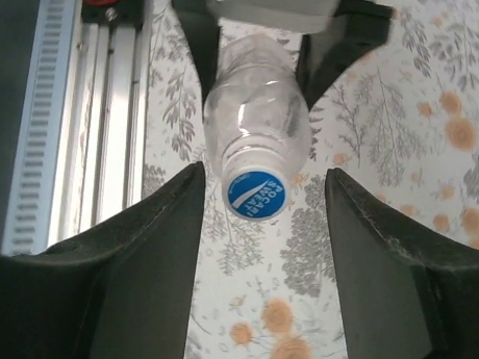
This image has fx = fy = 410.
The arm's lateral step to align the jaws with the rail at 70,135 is 0.213 m to the left.
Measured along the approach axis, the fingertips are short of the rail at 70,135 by 0.189 m.
